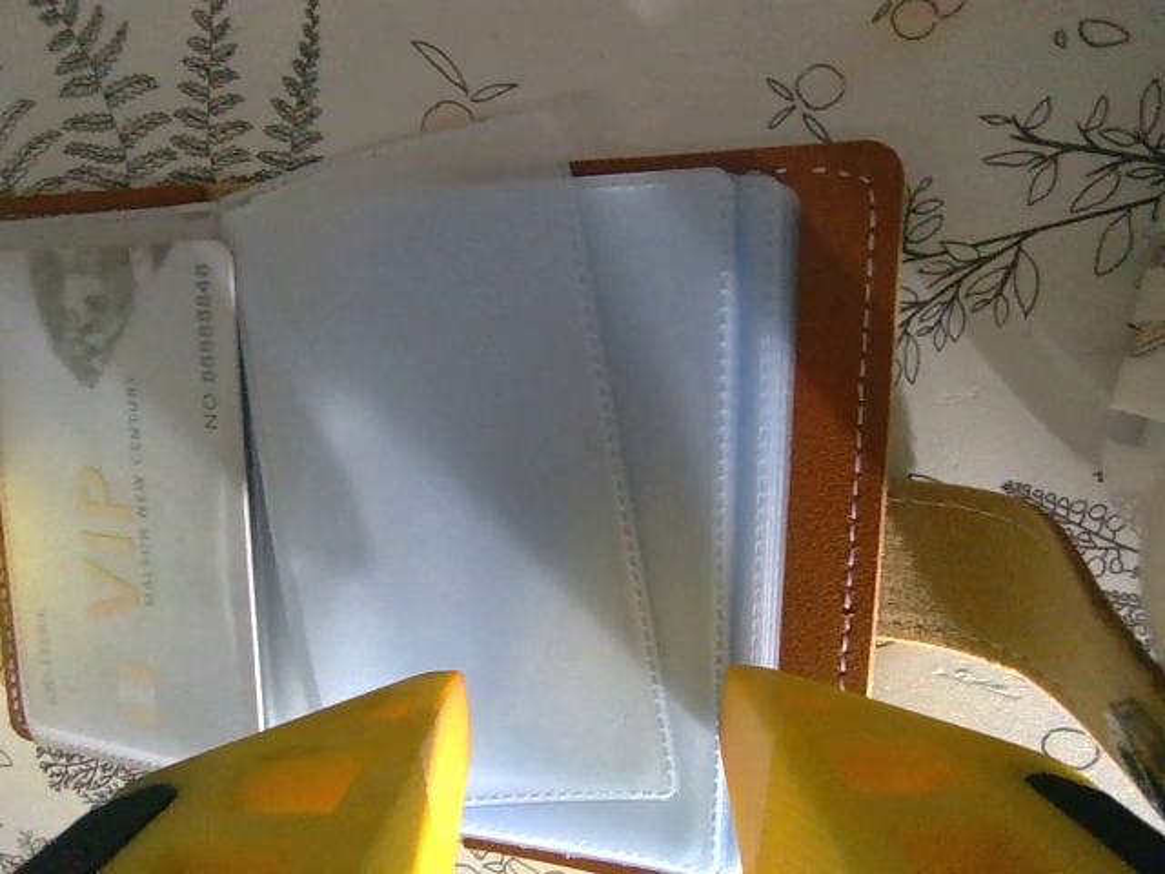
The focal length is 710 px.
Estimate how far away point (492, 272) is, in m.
0.097
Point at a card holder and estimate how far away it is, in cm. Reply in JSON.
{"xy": [840, 365], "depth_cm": 8.8}
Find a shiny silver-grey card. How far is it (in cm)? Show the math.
Position in the image: (128, 530)
Endpoints: (108, 249), (139, 763)
Size in pixels = √((139 − 108)² + (763 − 249)²) = 515 px
Physical size ≈ 8.9 cm
Depth = focal length × physical size ÷ size in pixels = 710 × 8.9 ÷ 515 = 12.3 cm
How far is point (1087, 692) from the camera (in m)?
0.087
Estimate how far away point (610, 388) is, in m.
0.095
